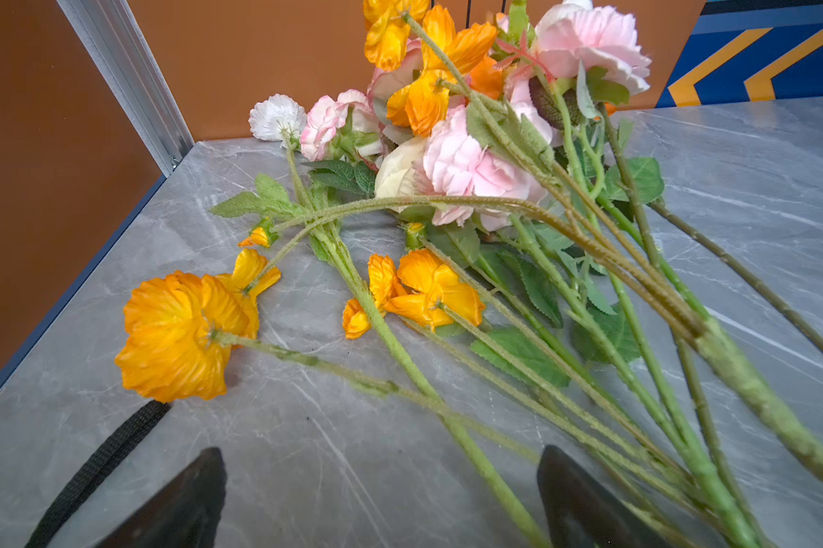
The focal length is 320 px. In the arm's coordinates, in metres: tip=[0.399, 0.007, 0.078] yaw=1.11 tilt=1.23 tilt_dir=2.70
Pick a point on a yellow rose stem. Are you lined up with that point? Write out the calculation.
Yellow rose stem: pixel (328, 235)
Spot straight below the gripper: (390, 514)
Gap right in the picture ≈ -0.037 m
Gap up in the picture ≈ 0.149 m
Picture right, in the arm's axes = (cos(yaw), sin(yaw)) = (cos(1.11), sin(1.11)) = (0.445, 0.896)
Picture up, in the arm's axes = (-sin(yaw), cos(yaw)) = (-0.896, 0.445)
Move = gap right × picture right + gap up × picture up = -0.037 × (0.445, 0.896) + 0.149 × (-0.896, 0.445) = (-0.150, 0.033) m
Target = tip + move = (0.399, 0.007) + (-0.150, 0.033) = (0.249, 0.040) m
Distance to move = √((-0.150)² + 0.033²) = 0.154 m
Lined up (within 0.02 m)? 0.154 ≥ 0.02, so no
